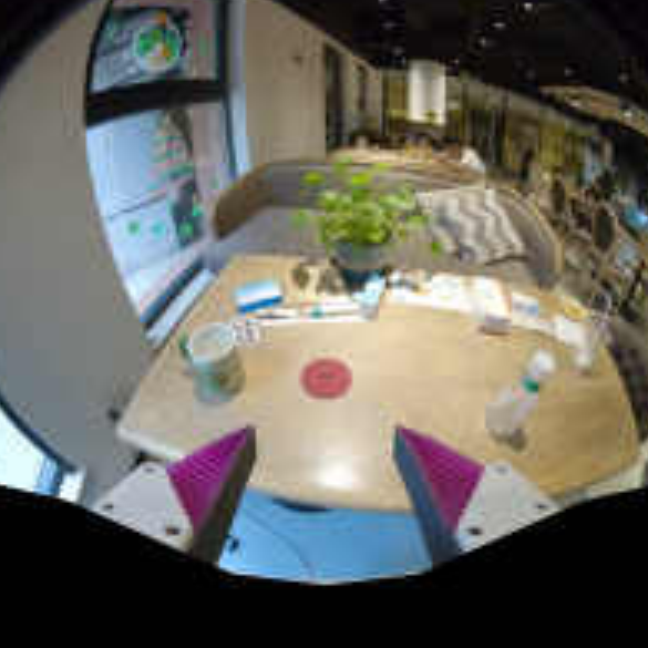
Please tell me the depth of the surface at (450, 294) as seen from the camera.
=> 2.3 ft
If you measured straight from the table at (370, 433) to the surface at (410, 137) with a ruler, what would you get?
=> 13.2 ft
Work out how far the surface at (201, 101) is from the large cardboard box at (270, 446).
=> no large cardboard box in view
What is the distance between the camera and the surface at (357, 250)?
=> 2.1 ft
